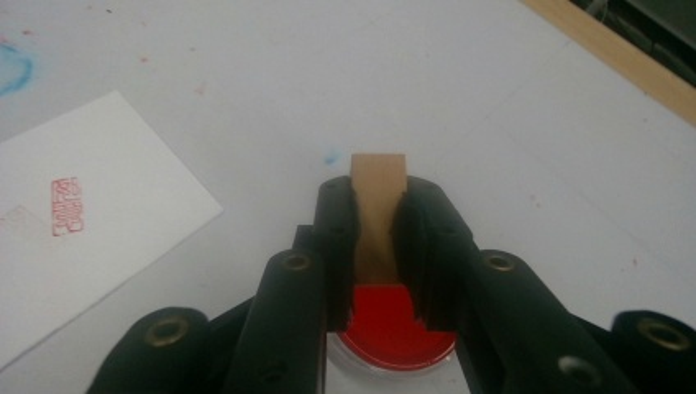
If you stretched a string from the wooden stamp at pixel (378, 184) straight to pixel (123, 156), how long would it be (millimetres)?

I get 162 millimetres.

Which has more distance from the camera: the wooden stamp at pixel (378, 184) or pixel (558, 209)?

My answer is pixel (558, 209).

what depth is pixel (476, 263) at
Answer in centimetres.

The camera is 7.3 centimetres from pixel (476, 263).

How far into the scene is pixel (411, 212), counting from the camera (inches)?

The depth is 3.7 inches.

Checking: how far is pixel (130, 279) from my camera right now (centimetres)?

Around 17.1 centimetres.

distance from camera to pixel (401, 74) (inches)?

Roughly 10.5 inches.

